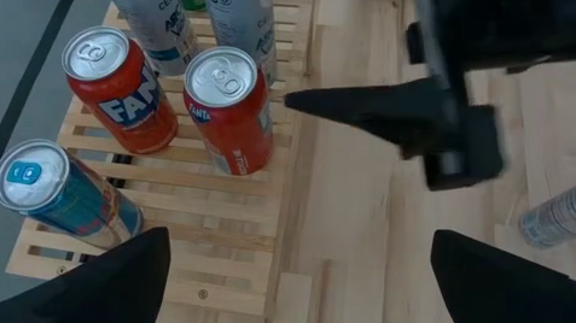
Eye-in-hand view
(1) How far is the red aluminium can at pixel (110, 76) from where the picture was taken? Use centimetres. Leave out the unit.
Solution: 29.8
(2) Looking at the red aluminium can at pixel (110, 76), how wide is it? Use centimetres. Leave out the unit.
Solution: 5.9
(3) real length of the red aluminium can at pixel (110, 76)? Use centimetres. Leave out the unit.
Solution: 12.0
